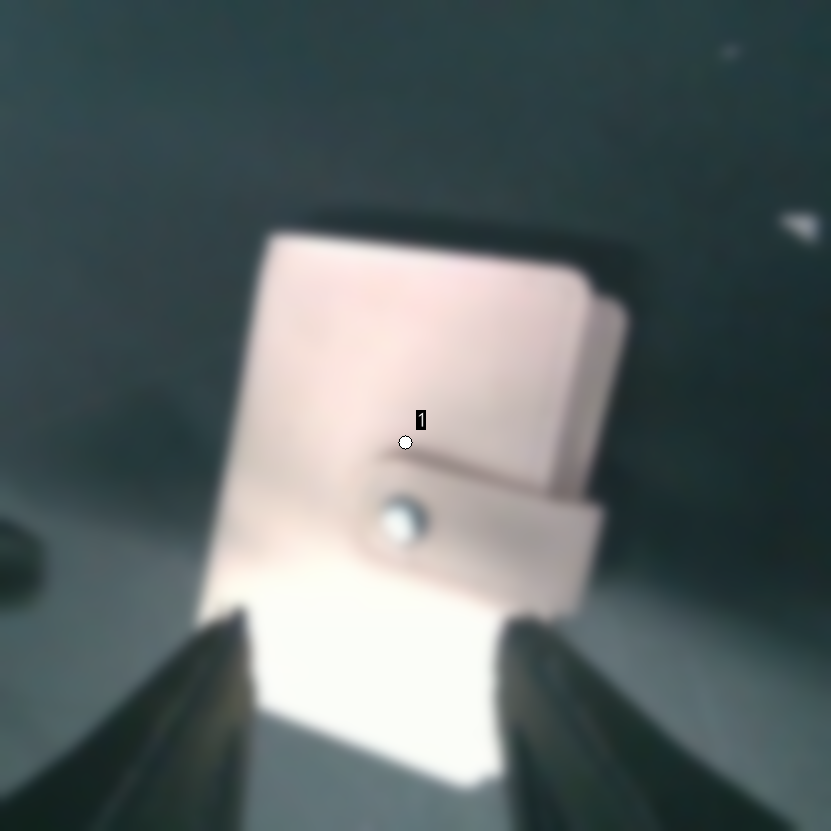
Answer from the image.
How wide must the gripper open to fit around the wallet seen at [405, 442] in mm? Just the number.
82
